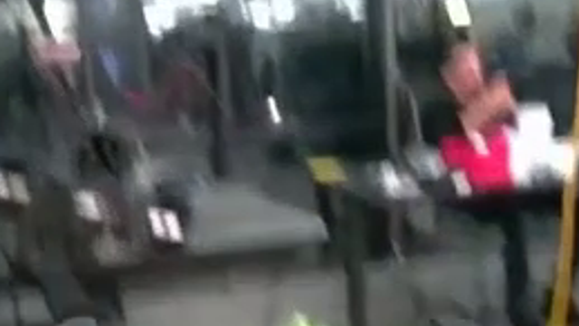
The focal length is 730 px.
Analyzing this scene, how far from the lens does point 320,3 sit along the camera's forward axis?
3.77 meters

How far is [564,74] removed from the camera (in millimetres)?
4139

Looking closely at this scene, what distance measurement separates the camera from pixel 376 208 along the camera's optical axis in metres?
2.69

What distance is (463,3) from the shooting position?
3947mm

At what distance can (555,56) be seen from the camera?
4.12 meters

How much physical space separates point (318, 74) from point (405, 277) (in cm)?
113.1

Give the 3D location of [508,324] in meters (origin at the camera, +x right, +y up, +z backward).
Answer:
(0.975, -0.736, -3.344)

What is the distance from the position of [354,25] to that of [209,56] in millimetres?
764

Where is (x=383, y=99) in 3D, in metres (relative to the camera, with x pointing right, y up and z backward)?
(0.475, 0.325, -3.917)

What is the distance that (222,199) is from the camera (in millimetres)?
1484

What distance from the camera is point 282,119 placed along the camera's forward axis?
3801 mm

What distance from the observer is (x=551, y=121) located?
3.00 meters

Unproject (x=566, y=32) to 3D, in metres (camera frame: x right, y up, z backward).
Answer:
(1.449, 0.681, -4.100)

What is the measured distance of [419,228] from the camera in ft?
12.09
